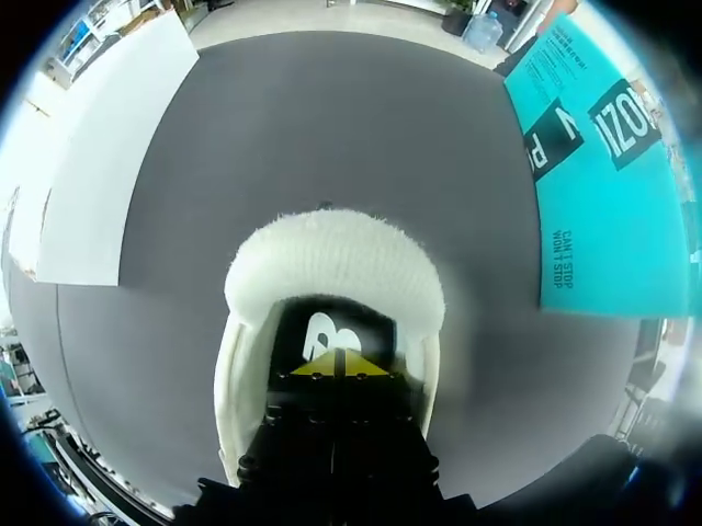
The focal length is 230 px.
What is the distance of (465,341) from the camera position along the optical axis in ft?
0.480

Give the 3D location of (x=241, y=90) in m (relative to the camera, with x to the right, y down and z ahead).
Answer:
(-0.095, -0.164, 0.155)

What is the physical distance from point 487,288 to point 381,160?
0.123m

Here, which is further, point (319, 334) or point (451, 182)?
point (451, 182)

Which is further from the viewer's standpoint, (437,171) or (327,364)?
(437,171)

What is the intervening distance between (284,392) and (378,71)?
0.251 meters

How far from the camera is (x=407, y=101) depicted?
15.8 centimetres

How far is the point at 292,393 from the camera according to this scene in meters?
0.071

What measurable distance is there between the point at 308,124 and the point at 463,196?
13.0cm

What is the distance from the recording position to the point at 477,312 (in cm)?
14.8

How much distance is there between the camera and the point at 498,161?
15.8cm

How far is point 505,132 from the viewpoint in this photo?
0.161 meters

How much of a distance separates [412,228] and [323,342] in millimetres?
95

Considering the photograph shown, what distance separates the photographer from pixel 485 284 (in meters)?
0.150

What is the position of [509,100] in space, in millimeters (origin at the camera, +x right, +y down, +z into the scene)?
(195, -195, 165)

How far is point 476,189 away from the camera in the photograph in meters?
0.155

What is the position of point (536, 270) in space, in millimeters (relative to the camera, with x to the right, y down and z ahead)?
(171, 4, 152)

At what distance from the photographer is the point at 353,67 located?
159mm

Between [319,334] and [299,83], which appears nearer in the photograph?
[319,334]

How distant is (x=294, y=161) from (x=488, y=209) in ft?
0.501

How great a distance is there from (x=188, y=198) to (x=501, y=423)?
33.8cm
